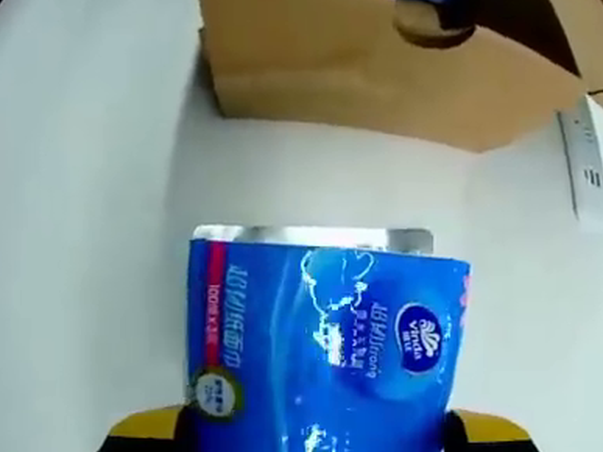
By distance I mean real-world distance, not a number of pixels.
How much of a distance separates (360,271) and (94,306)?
14.1 centimetres

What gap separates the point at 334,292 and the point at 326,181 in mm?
89

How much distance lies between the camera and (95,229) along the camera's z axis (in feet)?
0.505

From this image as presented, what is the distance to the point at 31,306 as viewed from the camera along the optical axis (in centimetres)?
14.2

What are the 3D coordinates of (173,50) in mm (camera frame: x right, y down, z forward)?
(-80, -114, 178)

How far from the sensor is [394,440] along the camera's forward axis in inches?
3.28

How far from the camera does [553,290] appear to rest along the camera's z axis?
17.4 cm

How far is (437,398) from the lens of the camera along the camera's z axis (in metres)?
0.089

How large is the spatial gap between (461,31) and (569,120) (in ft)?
0.666

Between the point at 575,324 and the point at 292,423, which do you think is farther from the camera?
the point at 575,324

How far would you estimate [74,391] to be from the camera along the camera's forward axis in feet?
0.445

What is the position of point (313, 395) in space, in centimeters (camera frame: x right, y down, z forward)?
(0.3, 4.7, 8.3)

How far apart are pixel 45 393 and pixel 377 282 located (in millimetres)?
197

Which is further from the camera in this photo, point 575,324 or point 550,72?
point 575,324

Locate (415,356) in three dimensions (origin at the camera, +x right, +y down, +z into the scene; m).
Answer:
(0.035, 0.039, 0.090)

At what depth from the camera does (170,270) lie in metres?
0.154

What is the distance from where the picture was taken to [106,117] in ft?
0.545

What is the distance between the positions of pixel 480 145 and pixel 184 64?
183 mm

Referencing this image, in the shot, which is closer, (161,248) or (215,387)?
(215,387)

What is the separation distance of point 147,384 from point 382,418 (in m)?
0.122

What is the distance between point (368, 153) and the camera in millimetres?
174
